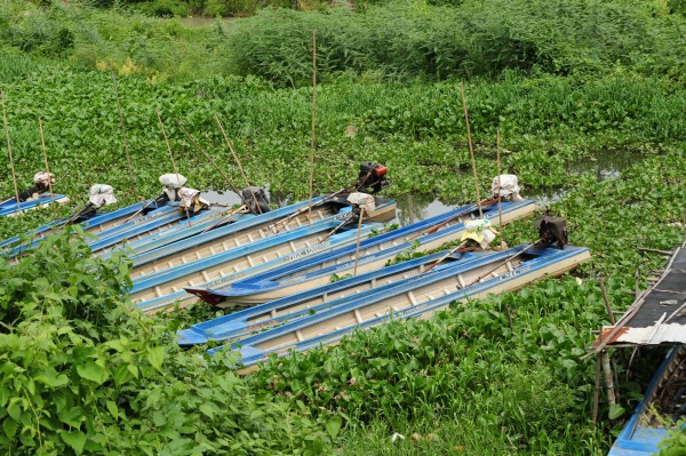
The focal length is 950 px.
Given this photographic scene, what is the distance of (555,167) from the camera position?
15.4 metres

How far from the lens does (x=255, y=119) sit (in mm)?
18781

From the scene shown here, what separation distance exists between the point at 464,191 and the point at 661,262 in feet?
13.8

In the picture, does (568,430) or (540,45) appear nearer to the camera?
(568,430)

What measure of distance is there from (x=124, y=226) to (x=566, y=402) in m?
7.97

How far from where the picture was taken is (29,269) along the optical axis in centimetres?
674

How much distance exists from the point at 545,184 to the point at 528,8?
679 centimetres

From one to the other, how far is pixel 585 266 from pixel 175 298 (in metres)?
4.85

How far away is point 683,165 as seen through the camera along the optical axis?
14.6 m

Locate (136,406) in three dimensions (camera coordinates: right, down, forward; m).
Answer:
(-1.35, 1.17, 6.22)

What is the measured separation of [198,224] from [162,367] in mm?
6685

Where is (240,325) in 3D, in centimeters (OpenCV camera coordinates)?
(-105, 100, 980)

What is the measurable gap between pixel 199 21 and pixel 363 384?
23.8 meters

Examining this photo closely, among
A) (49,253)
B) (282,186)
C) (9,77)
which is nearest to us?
(49,253)

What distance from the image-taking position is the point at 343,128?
59.4ft

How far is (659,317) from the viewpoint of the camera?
289 inches

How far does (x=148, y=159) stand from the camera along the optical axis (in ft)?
57.1

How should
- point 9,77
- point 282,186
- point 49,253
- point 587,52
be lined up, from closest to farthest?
point 49,253, point 282,186, point 587,52, point 9,77

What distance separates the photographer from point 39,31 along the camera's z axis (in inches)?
1042

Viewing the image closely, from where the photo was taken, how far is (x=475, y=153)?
16703 mm

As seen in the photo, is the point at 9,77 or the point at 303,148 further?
the point at 9,77

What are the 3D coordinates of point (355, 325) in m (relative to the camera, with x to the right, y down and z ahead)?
(0.12, 0.98, 9.59)

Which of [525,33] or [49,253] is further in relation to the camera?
[525,33]
